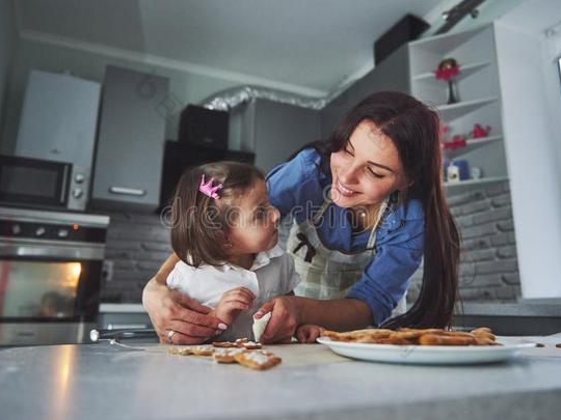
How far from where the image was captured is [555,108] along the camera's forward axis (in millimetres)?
2087

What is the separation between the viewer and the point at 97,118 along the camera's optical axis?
254 cm

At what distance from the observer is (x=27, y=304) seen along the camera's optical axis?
6.48 ft

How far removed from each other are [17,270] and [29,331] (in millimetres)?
290

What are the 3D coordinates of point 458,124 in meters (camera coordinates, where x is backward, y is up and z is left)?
(-2.22, 0.43, -0.90)

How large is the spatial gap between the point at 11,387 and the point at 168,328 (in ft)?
1.64

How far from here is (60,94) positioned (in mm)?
2484

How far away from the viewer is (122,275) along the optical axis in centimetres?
270

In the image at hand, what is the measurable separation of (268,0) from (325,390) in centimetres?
255

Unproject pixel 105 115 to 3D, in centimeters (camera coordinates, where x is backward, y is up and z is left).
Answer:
(-252, 55, 101)

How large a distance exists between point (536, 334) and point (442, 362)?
1.27m

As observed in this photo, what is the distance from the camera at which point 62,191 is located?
7.32ft

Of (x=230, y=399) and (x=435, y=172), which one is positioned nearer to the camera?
(x=230, y=399)

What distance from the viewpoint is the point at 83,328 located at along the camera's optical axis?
6.59 ft

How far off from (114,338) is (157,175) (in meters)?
1.99

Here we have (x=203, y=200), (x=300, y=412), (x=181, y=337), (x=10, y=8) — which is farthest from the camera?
(x=10, y=8)

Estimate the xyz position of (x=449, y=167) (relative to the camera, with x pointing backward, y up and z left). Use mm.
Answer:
(-2141, 207, -820)

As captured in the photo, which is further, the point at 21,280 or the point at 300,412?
the point at 21,280

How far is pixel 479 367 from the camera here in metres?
0.37

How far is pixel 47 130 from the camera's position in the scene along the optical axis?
242 centimetres

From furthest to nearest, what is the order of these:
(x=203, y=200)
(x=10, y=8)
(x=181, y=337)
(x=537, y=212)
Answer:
(x=10, y=8) > (x=537, y=212) > (x=203, y=200) > (x=181, y=337)

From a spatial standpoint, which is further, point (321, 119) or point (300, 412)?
point (321, 119)

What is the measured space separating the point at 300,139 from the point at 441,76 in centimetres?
105
